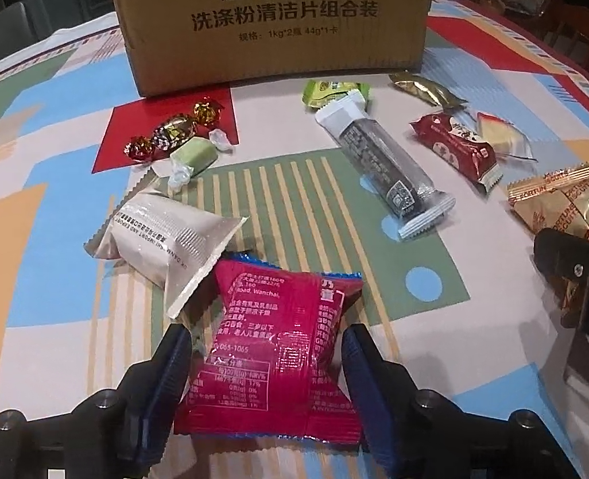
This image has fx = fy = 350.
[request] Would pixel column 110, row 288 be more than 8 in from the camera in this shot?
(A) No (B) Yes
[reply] (A)
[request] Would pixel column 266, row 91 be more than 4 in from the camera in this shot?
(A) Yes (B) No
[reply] (A)
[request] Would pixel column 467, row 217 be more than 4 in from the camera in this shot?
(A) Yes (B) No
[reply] (A)
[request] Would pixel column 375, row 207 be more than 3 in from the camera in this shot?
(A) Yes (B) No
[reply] (A)
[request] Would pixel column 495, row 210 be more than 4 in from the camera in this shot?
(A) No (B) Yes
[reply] (B)
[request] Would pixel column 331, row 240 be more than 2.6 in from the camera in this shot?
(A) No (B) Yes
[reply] (B)
